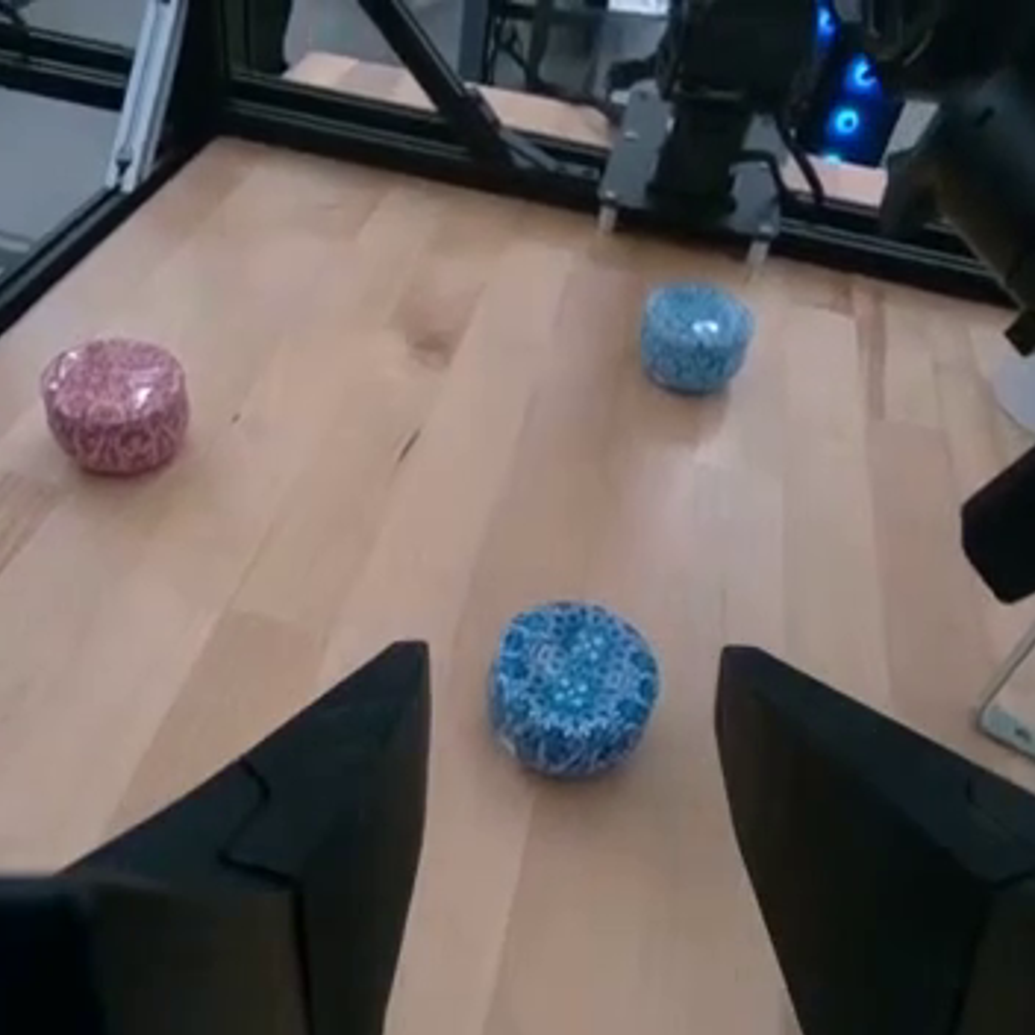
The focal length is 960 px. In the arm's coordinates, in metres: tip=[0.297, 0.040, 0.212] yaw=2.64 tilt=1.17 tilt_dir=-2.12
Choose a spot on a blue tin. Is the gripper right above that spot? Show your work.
Blue tin: pixel (571, 683)
Going straight down, the gripper lands: below the picture
Error right in the picture ≈ 0.037 m
Error up in the picture ≈ 0.142 m
Picture right, in the arm's axes = (cos(yaw), sin(yaw)) = (cos(2.64), sin(2.64)) = (-0.877, 0.481)
Picture up, in the arm's axes = (-sin(yaw), cos(yaw)) = (-0.481, -0.877)
Move = error right × picture right + error up × picture up = 0.037 × (-0.877, 0.481) + 0.142 × (-0.481, -0.877) = (-0.101, -0.107) m
Goal = tip + move = (0.297, 0.040) + (-0.101, -0.107) = (0.196, -0.067) m
Length of the move = √((-0.101)² + (-0.107)²) = 0.147 m
Lined up (within 0.02 m)? 0.147 ≥ 0.02, so no
